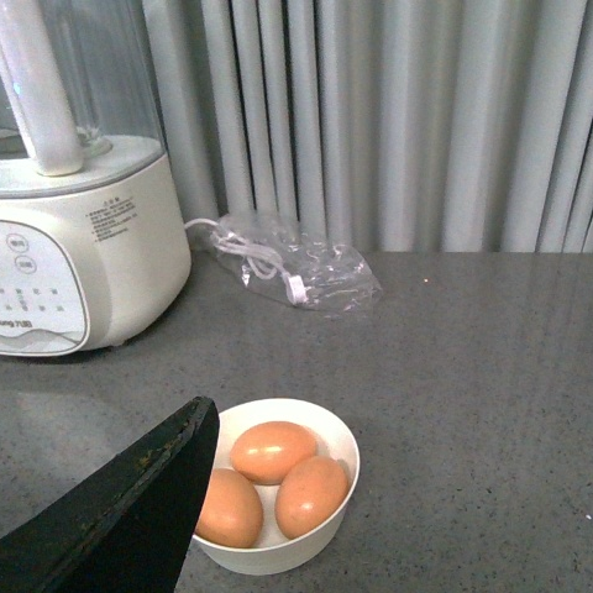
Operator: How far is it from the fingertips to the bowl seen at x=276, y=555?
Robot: 21.1 cm away.
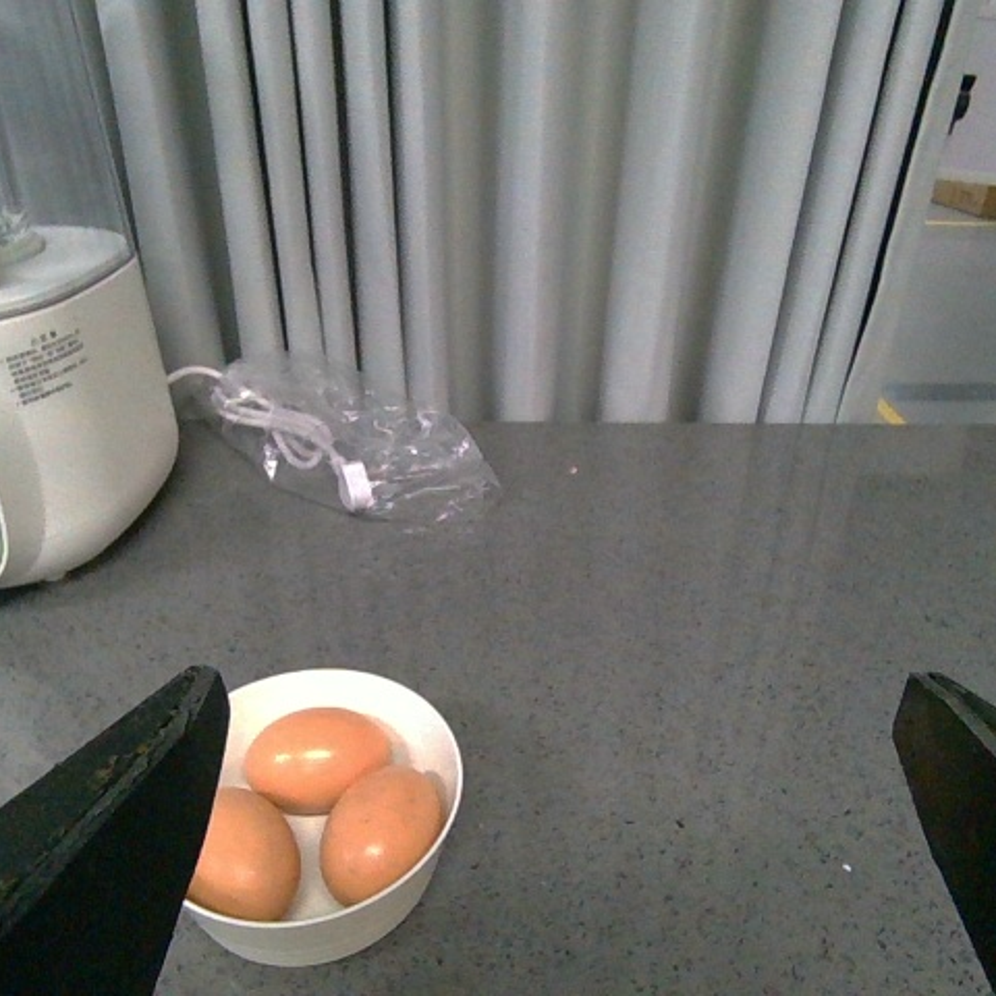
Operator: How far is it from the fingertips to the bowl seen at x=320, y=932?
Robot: 21.0 cm away.
